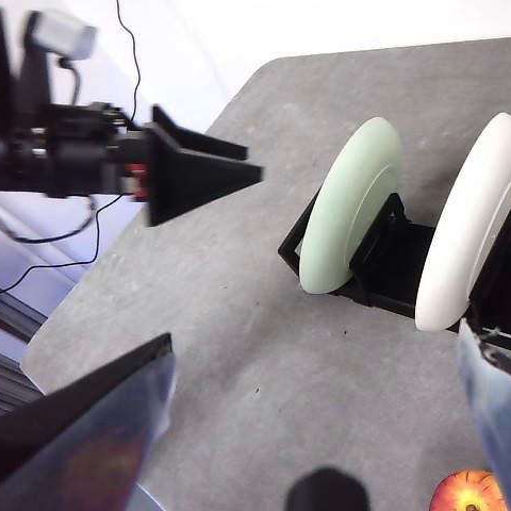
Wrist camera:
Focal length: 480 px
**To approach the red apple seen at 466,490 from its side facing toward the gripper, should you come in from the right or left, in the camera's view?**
left

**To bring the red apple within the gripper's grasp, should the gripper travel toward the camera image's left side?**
no

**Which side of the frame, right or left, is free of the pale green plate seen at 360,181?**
left

